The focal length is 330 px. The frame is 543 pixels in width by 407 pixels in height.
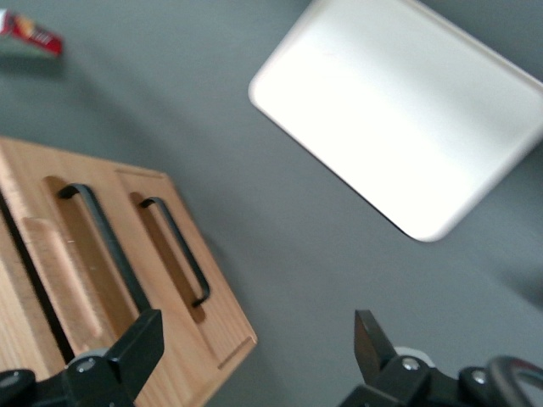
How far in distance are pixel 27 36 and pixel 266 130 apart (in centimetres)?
47.6

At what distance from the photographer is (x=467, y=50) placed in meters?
0.468

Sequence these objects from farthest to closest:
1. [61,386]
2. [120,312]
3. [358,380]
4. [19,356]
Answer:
[358,380] → [120,312] → [19,356] → [61,386]

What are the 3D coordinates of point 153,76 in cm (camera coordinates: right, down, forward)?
(-22.9, -23.9, 60.8)

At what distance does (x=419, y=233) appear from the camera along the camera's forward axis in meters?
0.483

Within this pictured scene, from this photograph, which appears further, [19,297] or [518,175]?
[518,175]

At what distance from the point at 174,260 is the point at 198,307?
7.4 centimetres

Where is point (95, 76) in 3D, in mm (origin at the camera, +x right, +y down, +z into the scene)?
(-357, -253, 644)

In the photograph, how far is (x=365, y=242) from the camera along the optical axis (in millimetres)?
505

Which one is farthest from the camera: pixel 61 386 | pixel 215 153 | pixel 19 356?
pixel 215 153

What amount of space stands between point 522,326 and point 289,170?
40.0 centimetres

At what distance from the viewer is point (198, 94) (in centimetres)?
58.3

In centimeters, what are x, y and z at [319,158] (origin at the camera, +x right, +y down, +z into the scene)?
(7.0, -7.3, 52.4)

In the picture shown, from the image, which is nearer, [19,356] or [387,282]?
[19,356]

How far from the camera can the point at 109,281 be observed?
0.328m

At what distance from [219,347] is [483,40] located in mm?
573

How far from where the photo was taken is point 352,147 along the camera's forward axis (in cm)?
51.0

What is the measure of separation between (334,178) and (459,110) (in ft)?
0.667

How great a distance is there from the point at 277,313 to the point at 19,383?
0.473 m

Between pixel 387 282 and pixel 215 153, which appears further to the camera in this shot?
pixel 215 153

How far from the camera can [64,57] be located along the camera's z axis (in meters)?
0.665

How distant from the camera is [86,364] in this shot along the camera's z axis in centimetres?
9.9

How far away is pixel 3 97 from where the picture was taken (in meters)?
0.708
